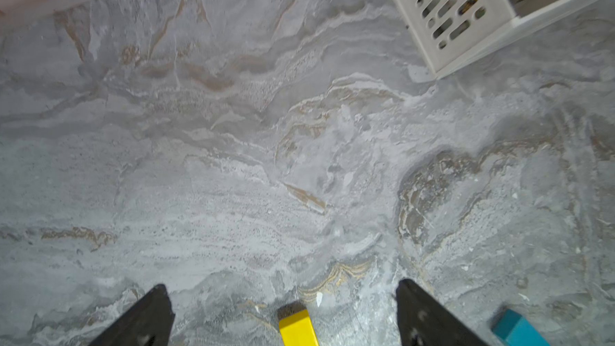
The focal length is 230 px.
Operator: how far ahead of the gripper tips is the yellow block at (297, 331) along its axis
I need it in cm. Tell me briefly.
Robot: Around 6.0 cm forward.
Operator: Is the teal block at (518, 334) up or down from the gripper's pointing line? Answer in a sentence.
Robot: To aim directly at the teal block at (518, 334), the end effector must shift, in its own frame, down.
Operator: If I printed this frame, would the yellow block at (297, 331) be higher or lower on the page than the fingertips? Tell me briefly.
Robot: In the frame, the yellow block at (297, 331) appears lower than the fingertips.
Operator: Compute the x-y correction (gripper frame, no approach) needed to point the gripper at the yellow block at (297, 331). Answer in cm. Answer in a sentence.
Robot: It's 1.3 cm right and 13.9 cm down in the gripper's frame.
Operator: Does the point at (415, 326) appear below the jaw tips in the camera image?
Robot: Yes.
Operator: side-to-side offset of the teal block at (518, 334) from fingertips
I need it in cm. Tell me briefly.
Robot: Maybe 22.9 cm right.
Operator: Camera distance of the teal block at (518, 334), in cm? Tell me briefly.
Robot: Somewhere near 22.4 cm.
